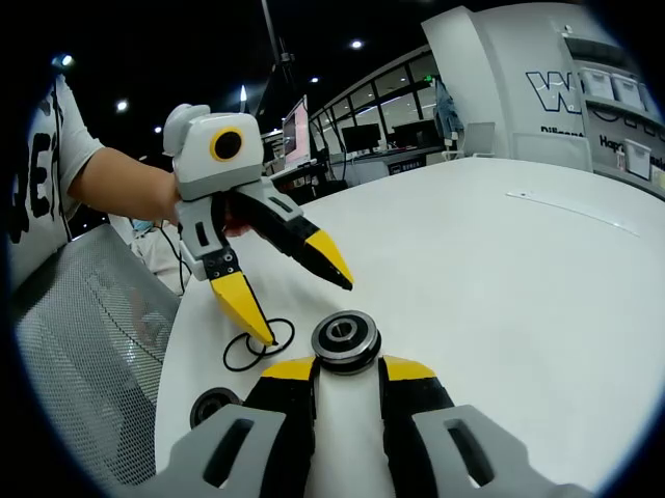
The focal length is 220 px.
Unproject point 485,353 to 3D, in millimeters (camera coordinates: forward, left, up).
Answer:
(103, -86, -59)

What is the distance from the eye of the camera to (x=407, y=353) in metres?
0.124

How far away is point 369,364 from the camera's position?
0.120m

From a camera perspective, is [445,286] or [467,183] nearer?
[445,286]

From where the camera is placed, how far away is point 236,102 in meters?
2.910

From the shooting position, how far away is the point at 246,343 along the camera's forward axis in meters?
0.164

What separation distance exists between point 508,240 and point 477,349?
6.28 inches

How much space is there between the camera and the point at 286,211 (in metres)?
0.177

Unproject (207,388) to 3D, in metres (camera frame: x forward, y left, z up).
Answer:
(0.123, 0.104, -0.103)

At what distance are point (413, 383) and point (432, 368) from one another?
3.8 cm

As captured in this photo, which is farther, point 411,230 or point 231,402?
point 411,230

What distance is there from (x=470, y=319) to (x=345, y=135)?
101.16 inches

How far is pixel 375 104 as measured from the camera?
3318mm

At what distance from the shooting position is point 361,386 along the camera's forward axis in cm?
11.1

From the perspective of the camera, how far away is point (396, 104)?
118.64 inches

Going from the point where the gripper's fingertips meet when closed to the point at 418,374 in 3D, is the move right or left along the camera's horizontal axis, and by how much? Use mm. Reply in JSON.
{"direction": "right", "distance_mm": 30}

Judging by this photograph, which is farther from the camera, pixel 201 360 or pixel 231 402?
pixel 201 360

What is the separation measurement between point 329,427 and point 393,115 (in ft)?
13.365

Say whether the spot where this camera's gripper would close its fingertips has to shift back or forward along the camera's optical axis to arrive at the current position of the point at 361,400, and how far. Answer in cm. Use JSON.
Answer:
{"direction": "back", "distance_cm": 2.3}

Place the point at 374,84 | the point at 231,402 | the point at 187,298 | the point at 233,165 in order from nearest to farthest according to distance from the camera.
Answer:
the point at 231,402 → the point at 233,165 → the point at 187,298 → the point at 374,84

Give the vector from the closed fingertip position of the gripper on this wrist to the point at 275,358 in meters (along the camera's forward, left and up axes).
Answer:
(0.020, 0.053, -0.015)

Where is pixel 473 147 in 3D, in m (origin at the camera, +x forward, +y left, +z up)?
(1.762, -1.328, 1.091)

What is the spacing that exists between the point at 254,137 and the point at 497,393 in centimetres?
23.6

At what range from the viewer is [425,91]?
248.5 centimetres

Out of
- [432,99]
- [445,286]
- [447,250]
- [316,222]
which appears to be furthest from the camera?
[432,99]

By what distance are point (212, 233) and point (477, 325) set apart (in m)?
0.192

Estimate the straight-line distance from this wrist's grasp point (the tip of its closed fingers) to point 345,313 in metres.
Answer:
0.029
